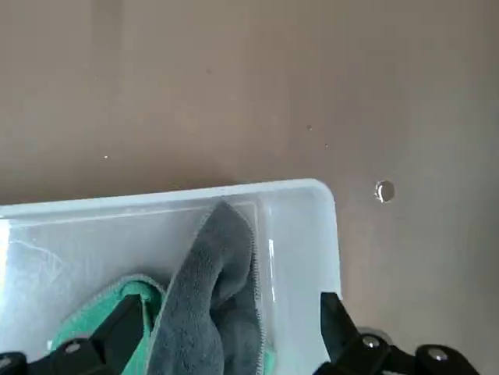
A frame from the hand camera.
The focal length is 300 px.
[request] how much distance between gripper fingers and the dark grey cloth @ <214, 289>
A) 6.1 centimetres
B) 3.7 centimetres
[reply] A
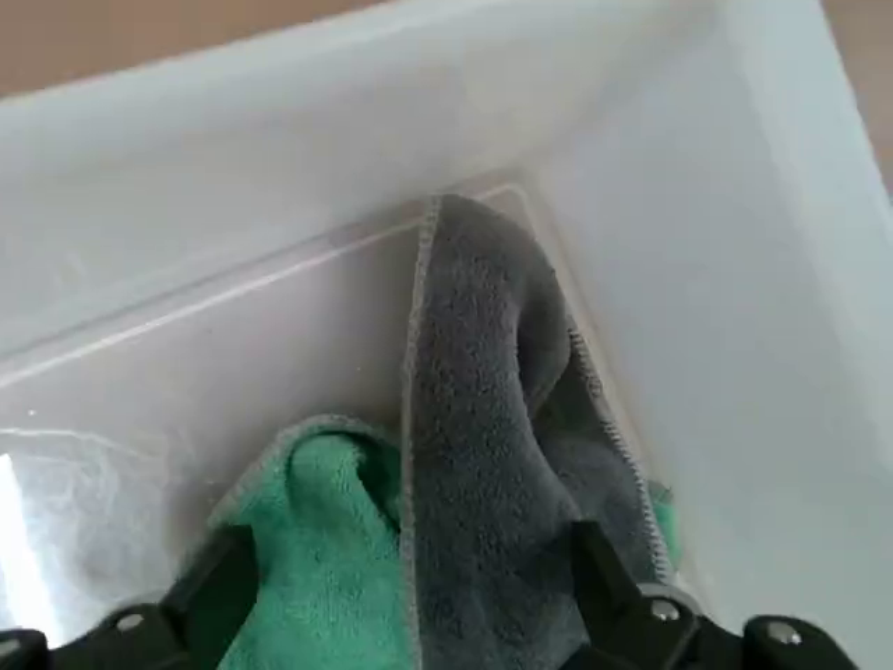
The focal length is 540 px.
[request] how much distance between gripper fingers and the grey-and-green cloth @ <482, 420>
A) 4.0 centimetres
B) 7.3 centimetres
C) 13.2 centimetres
[reply] A
